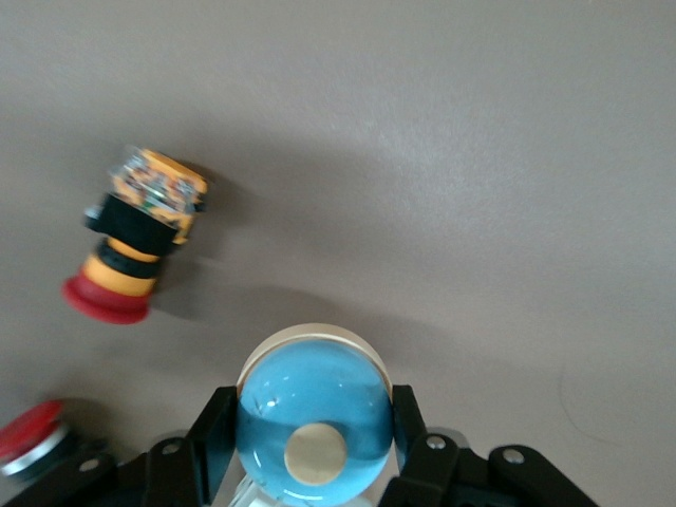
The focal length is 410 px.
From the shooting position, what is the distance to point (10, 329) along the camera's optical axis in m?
0.21

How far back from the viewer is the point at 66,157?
19.6 centimetres

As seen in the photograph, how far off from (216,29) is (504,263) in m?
0.18

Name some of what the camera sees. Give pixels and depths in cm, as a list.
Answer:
- orange-and-red push-button (136, 233): 17.7 cm
- blue domed bell (313, 423): 12.8 cm

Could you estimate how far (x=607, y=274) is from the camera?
0.21m

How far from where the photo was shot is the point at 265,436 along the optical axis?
131 mm

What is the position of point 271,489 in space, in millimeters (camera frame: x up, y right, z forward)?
(-77, -23, 134)

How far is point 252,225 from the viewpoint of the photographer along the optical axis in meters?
0.20

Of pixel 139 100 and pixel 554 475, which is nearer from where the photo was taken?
pixel 554 475

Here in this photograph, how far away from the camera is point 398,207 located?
0.20m

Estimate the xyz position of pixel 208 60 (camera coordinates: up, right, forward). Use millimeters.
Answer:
(90, -61, 189)

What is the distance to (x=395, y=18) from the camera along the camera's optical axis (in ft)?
0.61

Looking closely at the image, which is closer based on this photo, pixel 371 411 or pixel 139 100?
pixel 371 411

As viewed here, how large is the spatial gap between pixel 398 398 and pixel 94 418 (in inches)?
7.19

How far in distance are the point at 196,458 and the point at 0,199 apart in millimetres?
176

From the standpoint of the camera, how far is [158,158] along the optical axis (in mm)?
175

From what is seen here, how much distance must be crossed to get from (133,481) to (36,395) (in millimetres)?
162

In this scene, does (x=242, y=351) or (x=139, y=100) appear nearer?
(x=139, y=100)
